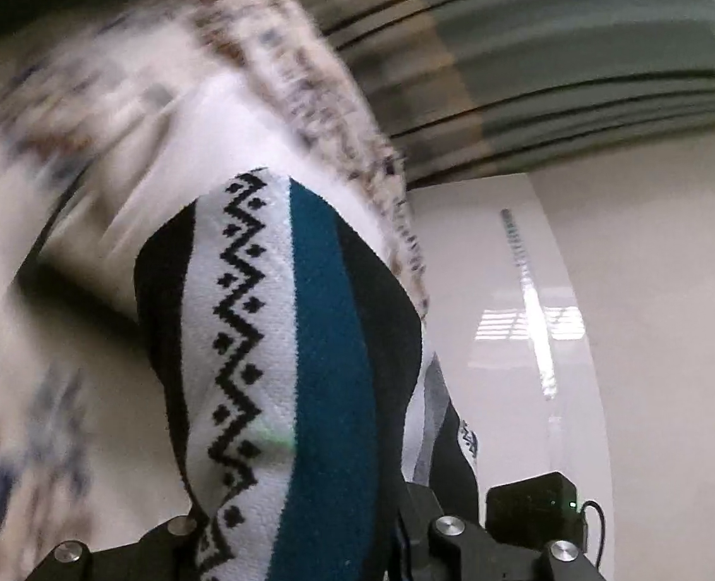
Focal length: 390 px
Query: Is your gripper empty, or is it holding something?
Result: It is holding a piece of patterned fabric.
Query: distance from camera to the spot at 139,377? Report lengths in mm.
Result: approximately 294 mm
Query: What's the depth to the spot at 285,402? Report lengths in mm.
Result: approximately 67 mm
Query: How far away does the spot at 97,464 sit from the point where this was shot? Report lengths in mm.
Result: approximately 228 mm
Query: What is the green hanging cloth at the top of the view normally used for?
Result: It looks like a curtain, which is normally used to cover a window and block light or give privacy.
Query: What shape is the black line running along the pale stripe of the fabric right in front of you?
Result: It is a zigzag.
